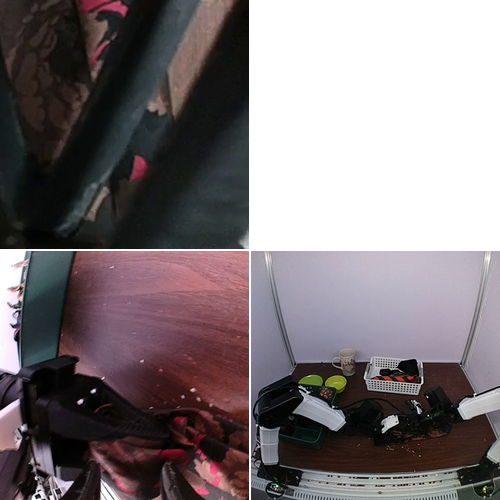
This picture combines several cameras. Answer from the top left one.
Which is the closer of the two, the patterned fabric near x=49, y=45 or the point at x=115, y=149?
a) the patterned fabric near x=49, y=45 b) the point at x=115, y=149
b) the point at x=115, y=149

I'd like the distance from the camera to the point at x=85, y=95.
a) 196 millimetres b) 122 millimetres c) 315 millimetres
b) 122 millimetres

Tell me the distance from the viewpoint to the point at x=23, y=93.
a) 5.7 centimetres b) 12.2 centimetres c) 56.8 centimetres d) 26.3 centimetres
b) 12.2 centimetres

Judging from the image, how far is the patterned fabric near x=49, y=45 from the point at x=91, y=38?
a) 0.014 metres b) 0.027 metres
a) 0.014 metres

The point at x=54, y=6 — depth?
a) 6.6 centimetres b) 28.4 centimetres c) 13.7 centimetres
c) 13.7 centimetres

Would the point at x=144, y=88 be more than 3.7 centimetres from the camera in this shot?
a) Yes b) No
a) Yes

